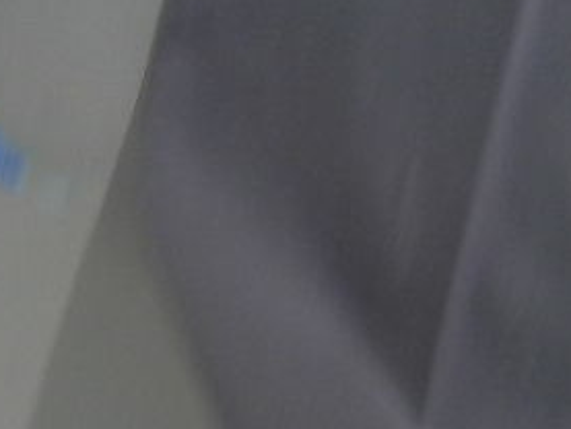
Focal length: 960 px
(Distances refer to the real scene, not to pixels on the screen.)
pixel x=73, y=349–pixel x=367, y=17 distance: 13 centimetres
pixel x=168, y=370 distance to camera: 29 centimetres
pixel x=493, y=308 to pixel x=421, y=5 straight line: 10 centimetres
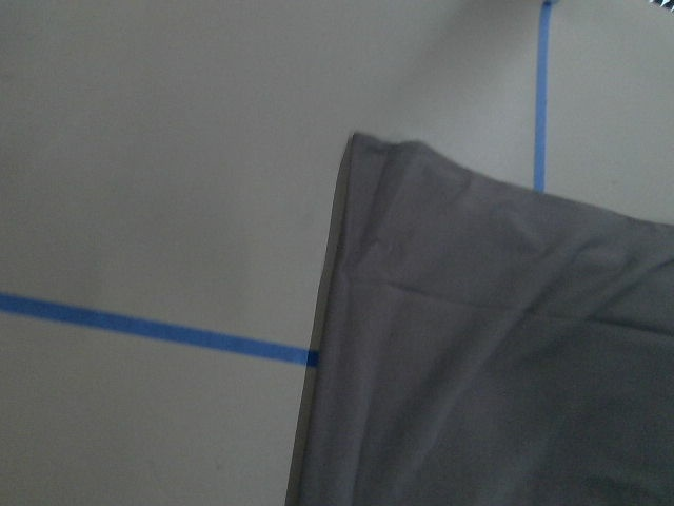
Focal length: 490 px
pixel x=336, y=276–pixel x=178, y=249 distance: 10 centimetres
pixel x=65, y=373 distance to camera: 26 centimetres
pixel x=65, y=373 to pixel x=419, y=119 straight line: 28 centimetres
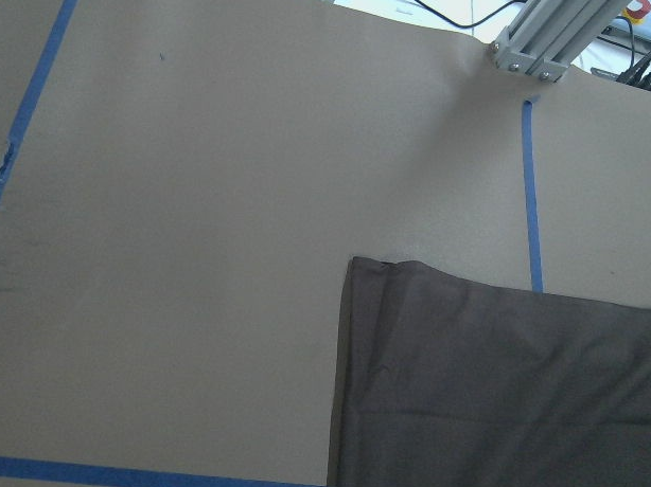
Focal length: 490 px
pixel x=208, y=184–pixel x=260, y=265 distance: 7 centimetres
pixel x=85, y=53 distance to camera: 38 centimetres
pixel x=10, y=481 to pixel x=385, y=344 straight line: 24 centimetres
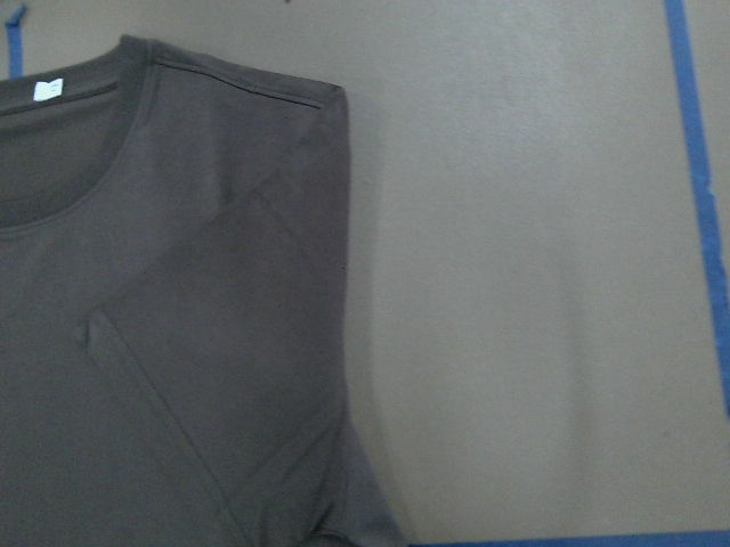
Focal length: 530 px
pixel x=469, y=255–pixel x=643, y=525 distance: 16 centimetres
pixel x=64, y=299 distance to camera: 32 centimetres
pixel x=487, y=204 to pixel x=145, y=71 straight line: 23 centimetres
